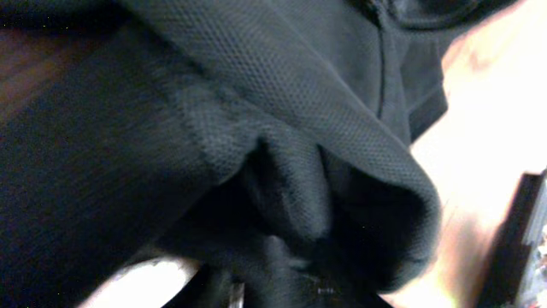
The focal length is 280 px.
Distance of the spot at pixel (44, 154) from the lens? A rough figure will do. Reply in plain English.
8 cm.
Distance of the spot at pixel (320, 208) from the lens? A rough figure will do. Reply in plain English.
10 cm.
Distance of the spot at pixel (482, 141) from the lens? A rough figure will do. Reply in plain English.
27 cm.
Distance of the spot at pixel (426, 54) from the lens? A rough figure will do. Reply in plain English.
20 cm.
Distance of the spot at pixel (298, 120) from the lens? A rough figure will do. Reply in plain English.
8 cm.
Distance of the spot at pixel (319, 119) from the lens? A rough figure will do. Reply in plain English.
8 cm.
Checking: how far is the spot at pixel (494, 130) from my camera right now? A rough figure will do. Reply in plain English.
It's about 29 cm away.
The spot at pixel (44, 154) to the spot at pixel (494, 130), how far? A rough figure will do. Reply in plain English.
Straight line: 37 cm.
